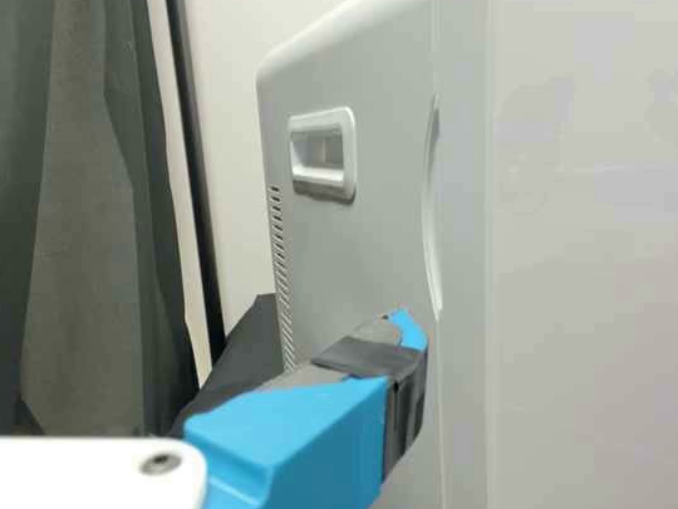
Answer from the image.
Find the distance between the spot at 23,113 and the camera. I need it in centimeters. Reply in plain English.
The spot at 23,113 sits about 81.9 cm away.
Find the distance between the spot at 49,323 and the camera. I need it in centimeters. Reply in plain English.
The spot at 49,323 sits about 83.8 cm away.
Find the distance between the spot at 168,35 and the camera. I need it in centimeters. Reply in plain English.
The spot at 168,35 sits about 167.5 cm away.
